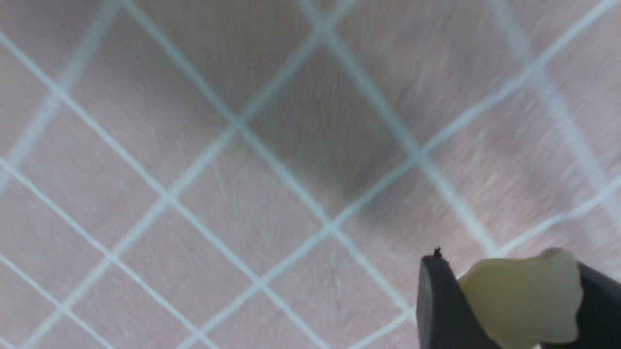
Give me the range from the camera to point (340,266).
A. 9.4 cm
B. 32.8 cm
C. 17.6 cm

C.

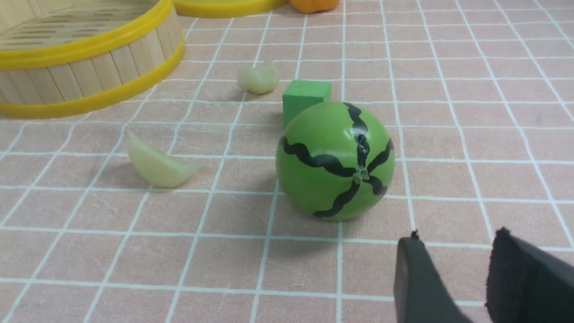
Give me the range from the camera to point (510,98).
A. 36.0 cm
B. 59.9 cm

A.

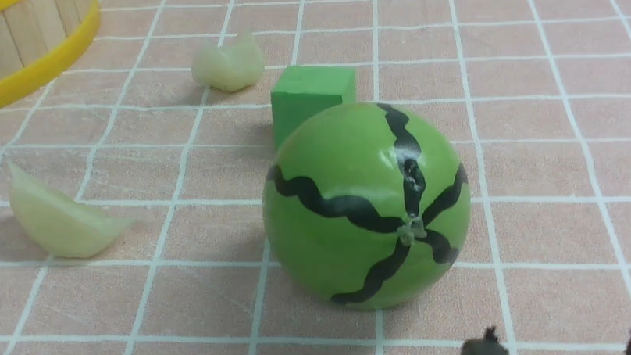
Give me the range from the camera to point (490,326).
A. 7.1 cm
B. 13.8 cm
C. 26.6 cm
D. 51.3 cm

C.

